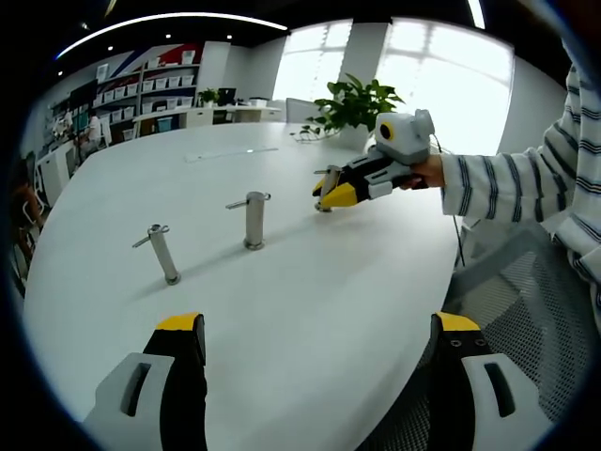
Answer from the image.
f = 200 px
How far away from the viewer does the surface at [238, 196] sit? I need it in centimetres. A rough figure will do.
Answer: The depth is 31 cm.
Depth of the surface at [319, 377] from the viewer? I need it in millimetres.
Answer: Approximately 125 mm.
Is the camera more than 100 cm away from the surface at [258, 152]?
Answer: no
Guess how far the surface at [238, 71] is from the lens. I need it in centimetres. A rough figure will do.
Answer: Roughly 377 cm.
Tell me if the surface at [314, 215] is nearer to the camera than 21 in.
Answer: yes
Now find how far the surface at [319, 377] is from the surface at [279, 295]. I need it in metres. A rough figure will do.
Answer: Roughly 0.09 m.
